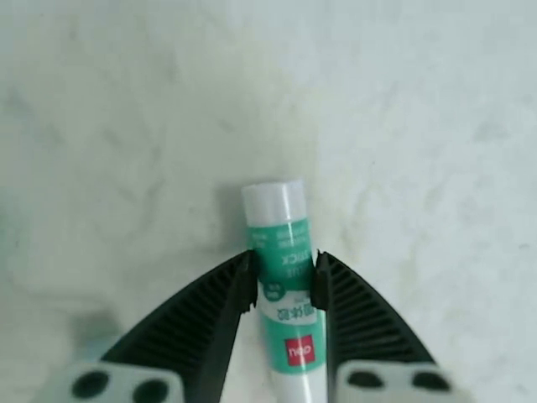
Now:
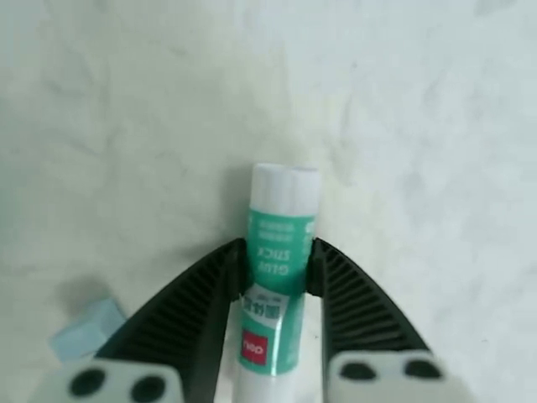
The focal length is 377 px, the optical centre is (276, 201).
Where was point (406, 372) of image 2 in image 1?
on the gripper
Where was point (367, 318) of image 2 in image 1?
on the gripper
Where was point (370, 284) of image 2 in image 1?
on the gripper
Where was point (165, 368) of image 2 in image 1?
on the gripper
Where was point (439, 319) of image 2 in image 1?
hidden
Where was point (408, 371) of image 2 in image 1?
on the gripper
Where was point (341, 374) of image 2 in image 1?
on the gripper
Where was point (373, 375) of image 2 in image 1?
on the gripper
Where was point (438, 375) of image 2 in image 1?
on the gripper
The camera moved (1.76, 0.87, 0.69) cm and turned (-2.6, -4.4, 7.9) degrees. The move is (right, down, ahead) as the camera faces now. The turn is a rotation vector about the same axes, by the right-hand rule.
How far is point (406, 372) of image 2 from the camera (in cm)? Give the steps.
Same point in image 1: it moves with the camera, so can't triangulate
Depth: about 7.5 cm
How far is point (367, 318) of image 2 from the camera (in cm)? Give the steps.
Same point in image 1: it moves with the camera, so can't triangulate
Depth: about 9.4 cm
